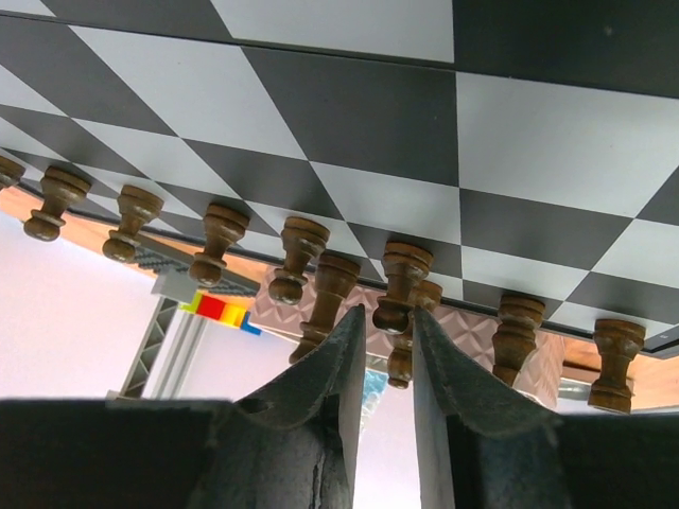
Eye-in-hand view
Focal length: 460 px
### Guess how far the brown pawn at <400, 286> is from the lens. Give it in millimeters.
147 mm

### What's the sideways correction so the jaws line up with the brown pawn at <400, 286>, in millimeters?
4 mm right

